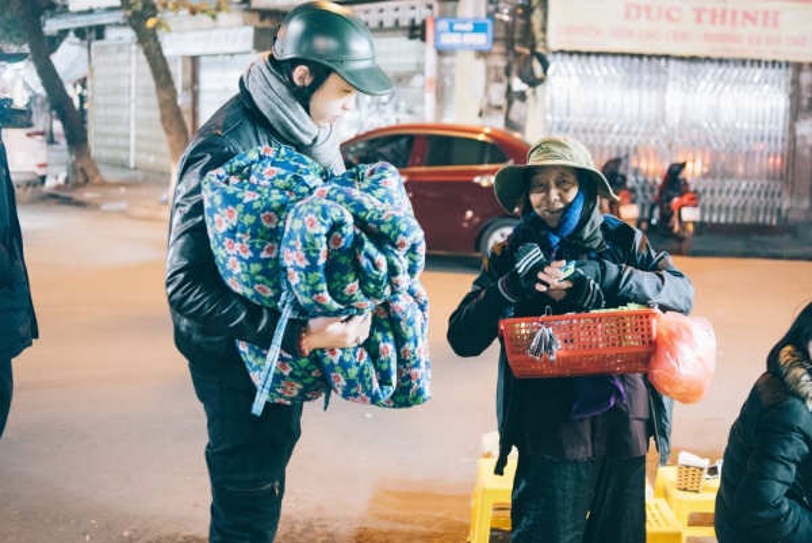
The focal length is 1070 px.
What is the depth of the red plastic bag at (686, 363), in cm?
325.2
